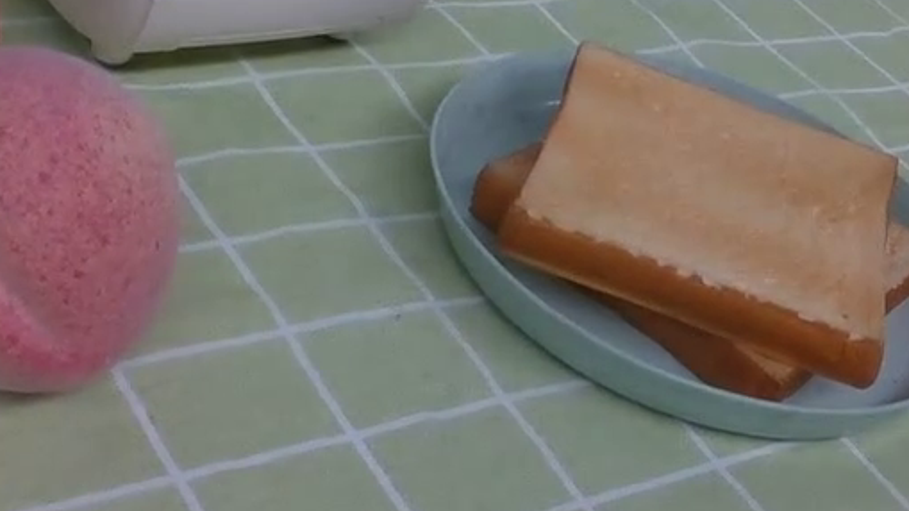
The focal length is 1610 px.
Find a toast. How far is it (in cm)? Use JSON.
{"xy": [699, 206], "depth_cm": 48.7}
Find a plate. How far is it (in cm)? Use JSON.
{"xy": [492, 117], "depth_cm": 54.5}
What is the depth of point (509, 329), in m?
0.466
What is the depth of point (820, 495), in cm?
44.9
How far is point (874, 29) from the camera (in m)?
0.735
